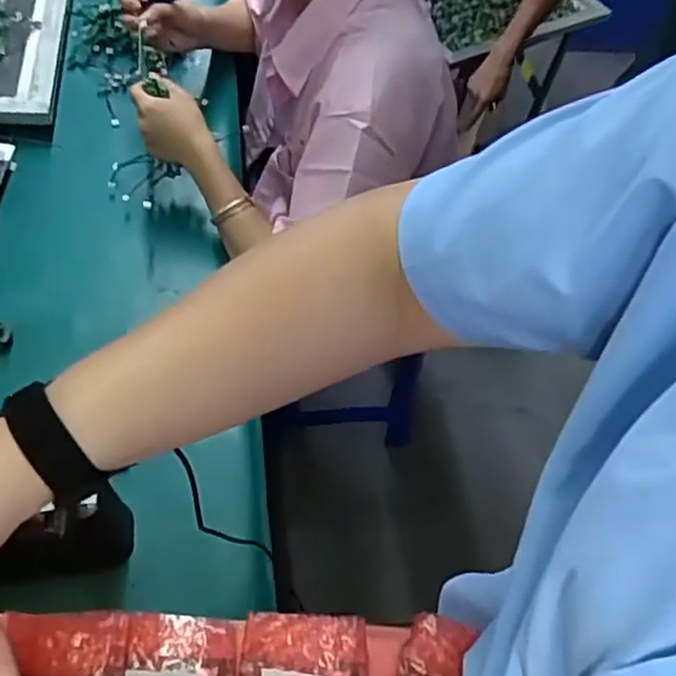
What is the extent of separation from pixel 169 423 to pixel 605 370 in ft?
0.649

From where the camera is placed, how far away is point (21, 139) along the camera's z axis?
0.844 metres

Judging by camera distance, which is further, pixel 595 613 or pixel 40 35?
pixel 40 35

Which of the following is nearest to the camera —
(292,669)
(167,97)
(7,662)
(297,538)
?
(7,662)

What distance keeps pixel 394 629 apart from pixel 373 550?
0.794 meters

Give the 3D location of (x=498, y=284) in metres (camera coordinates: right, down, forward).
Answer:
(0.068, -0.023, 0.307)

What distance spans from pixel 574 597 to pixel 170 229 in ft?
2.412

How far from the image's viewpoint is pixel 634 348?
0.273 m

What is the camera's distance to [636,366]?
27.4 cm

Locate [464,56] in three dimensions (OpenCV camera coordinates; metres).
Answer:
(0.276, -0.634, 1.607)

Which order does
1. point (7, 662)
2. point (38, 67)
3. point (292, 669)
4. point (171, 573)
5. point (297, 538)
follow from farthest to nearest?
point (297, 538), point (38, 67), point (171, 573), point (292, 669), point (7, 662)

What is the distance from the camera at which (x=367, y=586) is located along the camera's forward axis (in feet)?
4.130

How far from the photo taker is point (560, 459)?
1.022 ft

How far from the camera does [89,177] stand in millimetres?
856

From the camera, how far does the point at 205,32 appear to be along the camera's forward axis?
3.071ft

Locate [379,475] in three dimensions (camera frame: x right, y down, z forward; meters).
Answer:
(0.075, 0.270, 1.349)

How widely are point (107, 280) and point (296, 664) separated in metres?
0.533

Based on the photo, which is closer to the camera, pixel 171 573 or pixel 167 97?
pixel 171 573

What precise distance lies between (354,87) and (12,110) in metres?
0.434

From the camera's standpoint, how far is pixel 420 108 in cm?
79.8

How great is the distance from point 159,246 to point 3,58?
34.3cm

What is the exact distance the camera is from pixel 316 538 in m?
1.268

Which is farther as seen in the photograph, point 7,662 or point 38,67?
point 38,67
